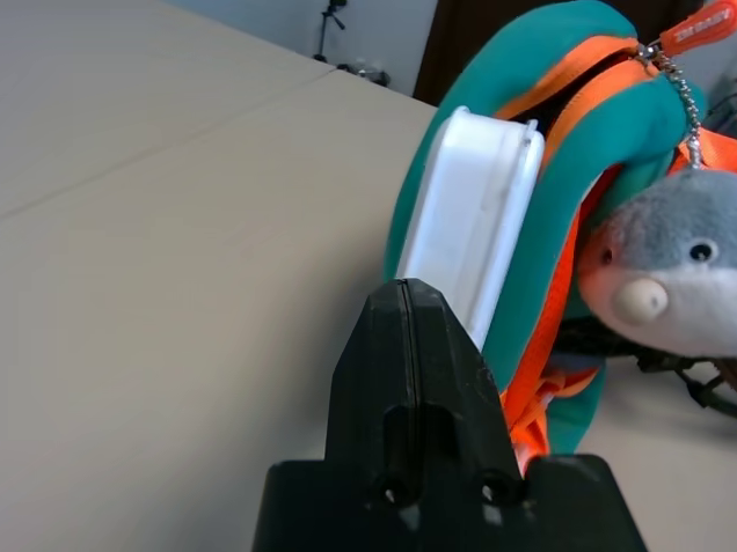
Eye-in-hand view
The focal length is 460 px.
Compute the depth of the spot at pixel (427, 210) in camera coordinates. 14.5 cm.
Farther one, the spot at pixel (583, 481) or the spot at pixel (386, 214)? The spot at pixel (386, 214).
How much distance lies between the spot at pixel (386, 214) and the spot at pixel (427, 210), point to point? 33.2 cm.
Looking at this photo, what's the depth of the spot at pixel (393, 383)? 7.9 cm.
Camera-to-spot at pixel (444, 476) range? 6.3 cm.
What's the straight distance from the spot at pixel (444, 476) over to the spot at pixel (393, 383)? 1.9 cm.
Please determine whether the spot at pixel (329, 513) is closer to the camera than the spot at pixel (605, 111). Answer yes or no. Yes.
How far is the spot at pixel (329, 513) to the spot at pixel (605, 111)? 15.8 cm.
